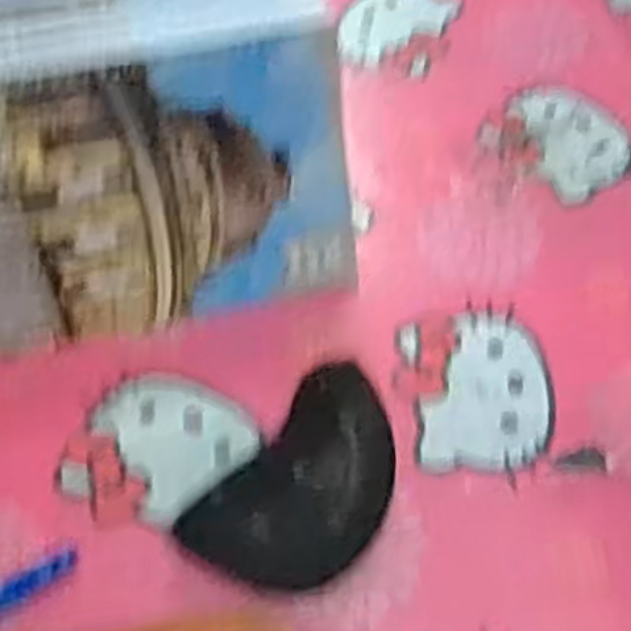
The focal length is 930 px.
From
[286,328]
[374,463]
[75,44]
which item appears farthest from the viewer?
[286,328]

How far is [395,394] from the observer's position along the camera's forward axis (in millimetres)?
454

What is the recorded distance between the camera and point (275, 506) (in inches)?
15.94

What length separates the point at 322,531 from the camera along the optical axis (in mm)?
406

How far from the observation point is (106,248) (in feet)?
1.441

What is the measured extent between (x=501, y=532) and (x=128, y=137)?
0.239 metres

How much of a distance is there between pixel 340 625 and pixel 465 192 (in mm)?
232

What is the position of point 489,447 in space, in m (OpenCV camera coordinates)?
(0.082, 0.060, 0.440)

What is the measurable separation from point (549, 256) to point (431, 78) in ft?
0.458

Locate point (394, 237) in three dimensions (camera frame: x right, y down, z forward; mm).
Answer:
(43, -42, 494)

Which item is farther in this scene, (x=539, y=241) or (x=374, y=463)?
(x=539, y=241)

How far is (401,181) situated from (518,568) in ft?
0.694

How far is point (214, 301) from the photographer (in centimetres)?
47.0

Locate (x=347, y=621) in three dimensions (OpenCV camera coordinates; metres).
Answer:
(0.014, 0.124, 0.405)

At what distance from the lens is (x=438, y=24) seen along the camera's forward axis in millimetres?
564

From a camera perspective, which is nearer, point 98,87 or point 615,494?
point 98,87

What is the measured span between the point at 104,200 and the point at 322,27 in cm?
12.6

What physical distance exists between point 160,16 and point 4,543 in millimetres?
235

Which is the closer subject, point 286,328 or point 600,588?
point 600,588

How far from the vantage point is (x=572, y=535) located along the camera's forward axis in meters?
0.422

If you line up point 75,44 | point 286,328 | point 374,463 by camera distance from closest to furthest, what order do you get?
point 75,44
point 374,463
point 286,328

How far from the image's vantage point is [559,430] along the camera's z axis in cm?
44.3

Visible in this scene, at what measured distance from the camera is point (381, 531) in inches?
16.68
